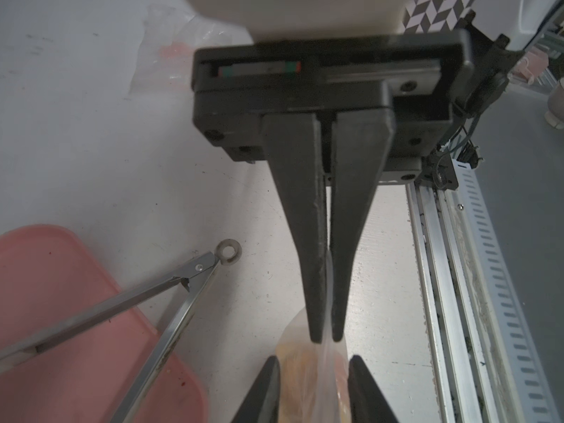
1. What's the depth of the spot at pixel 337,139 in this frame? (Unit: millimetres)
79
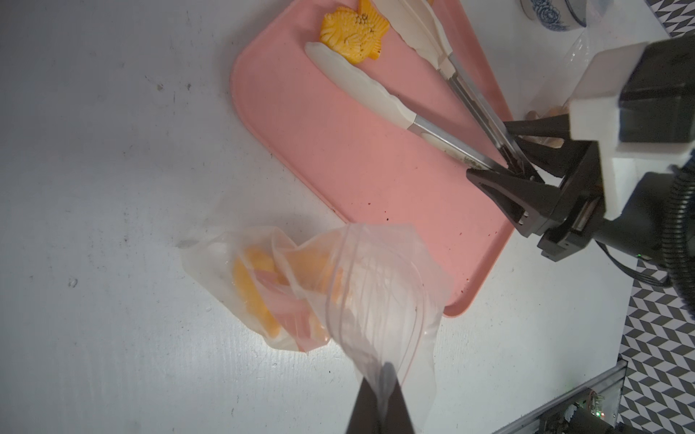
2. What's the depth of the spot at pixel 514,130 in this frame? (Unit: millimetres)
226
